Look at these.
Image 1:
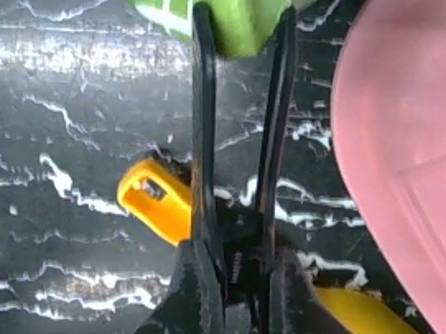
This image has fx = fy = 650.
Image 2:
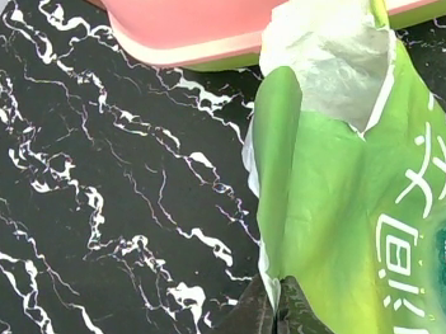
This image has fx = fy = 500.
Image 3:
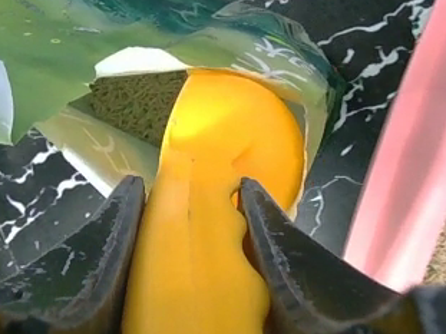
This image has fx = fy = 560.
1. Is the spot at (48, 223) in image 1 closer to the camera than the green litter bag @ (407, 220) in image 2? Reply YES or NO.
NO
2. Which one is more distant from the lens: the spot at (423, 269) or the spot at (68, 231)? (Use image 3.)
spot at (68, 231)
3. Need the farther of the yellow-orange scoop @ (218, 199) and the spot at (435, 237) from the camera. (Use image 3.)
spot at (435, 237)
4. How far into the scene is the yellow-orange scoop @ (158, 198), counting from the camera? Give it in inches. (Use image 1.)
11.6
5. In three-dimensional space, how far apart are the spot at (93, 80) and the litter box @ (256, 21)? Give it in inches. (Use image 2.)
9.6
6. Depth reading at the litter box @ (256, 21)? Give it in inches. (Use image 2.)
14.9
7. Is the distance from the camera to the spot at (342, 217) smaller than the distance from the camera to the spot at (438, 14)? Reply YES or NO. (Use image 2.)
YES
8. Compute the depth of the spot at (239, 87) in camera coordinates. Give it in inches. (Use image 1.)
12.0
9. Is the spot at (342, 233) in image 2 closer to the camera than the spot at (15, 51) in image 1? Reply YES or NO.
YES
